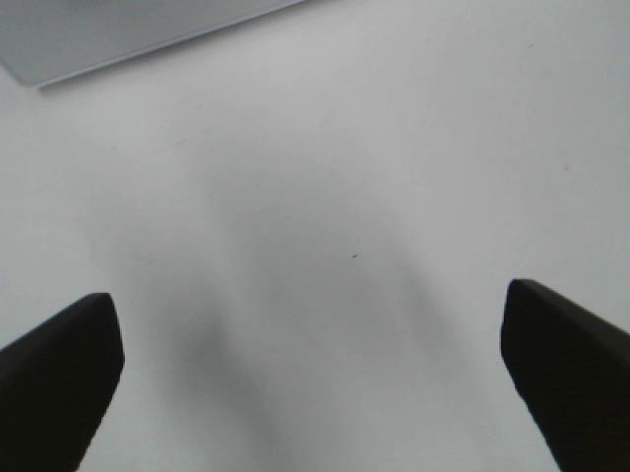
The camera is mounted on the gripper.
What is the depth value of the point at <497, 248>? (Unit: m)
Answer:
0.295m
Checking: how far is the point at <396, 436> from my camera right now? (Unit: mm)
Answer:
259mm
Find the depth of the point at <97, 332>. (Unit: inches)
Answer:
4.4in
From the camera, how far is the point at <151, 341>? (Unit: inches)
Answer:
10.3in
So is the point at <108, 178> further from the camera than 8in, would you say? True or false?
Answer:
True
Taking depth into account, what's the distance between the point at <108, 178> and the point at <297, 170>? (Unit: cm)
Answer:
11.1cm
